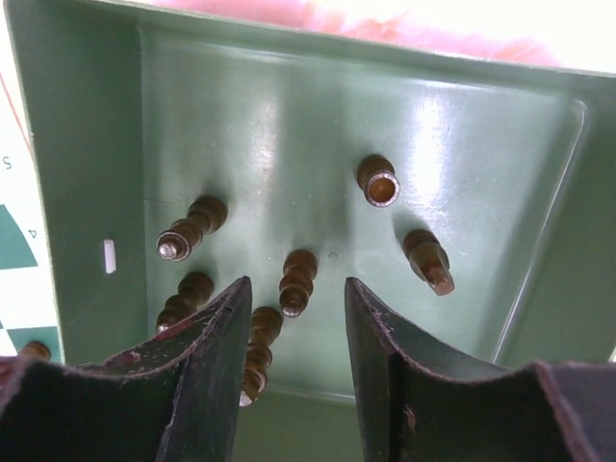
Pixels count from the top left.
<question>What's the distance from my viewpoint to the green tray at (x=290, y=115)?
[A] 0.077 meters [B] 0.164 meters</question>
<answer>[B]</answer>
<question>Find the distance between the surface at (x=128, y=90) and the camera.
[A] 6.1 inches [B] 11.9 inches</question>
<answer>[A]</answer>
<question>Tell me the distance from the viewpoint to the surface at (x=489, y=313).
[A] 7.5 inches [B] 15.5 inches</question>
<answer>[A]</answer>
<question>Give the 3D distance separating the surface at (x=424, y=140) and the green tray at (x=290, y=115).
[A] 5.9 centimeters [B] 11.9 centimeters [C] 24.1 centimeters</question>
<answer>[A]</answer>
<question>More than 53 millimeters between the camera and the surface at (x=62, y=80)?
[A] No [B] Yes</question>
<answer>[B]</answer>
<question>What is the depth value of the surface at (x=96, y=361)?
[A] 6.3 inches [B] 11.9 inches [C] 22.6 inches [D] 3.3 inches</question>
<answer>[A]</answer>
